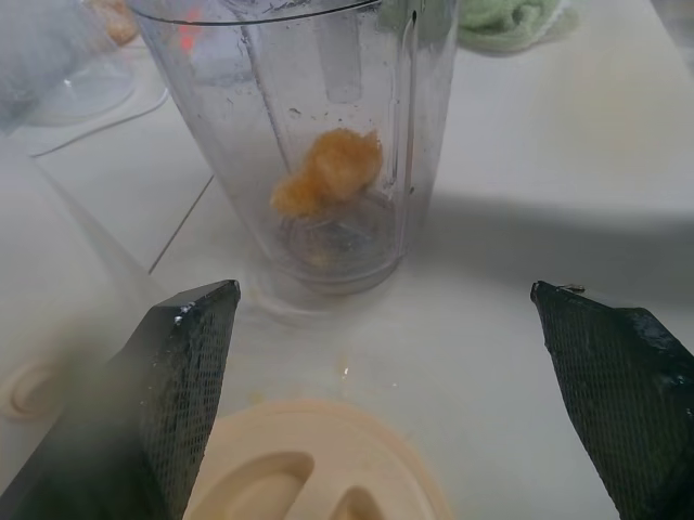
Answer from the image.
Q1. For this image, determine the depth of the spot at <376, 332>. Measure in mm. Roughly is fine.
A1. 229

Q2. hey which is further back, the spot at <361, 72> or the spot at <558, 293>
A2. spot at <361, 72>

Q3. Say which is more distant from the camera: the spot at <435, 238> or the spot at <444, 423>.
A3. spot at <435, 238>

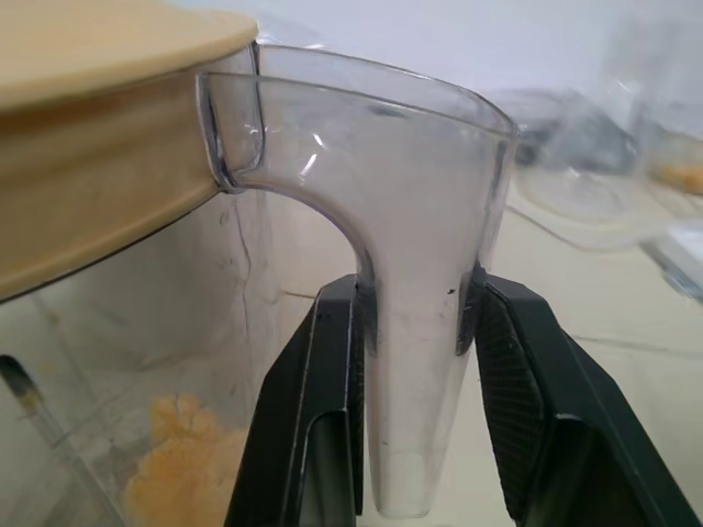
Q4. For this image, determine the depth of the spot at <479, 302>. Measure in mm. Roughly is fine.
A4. 86

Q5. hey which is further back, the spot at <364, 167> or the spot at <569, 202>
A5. spot at <569, 202>

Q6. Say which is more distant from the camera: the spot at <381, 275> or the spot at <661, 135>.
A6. spot at <661, 135>

